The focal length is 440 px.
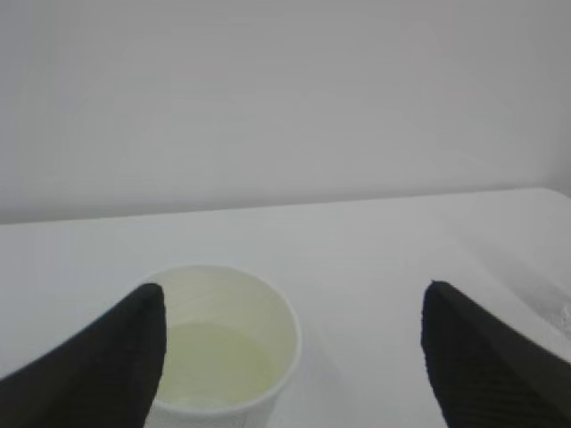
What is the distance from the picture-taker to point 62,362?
7.5 cm

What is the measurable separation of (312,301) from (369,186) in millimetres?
234

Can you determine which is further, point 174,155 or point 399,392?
point 174,155

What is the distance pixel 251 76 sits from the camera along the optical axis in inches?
18.02

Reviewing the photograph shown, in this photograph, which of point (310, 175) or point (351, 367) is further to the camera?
point (310, 175)

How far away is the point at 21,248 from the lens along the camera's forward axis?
40.8 centimetres

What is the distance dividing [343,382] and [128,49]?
34.1cm

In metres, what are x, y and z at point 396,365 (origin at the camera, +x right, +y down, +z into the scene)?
(0.089, 0.134, 0.356)

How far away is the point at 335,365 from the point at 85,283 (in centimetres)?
22.3

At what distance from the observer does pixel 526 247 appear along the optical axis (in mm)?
565

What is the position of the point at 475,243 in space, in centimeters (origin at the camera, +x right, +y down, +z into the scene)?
(23.9, 5.6, 55.3)

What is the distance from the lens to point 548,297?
0.474 meters

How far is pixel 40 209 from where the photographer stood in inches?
17.88

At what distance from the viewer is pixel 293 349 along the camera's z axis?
205 millimetres

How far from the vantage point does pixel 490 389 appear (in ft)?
0.260

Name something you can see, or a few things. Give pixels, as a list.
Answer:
- cup (219, 352)

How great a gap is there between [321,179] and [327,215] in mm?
46
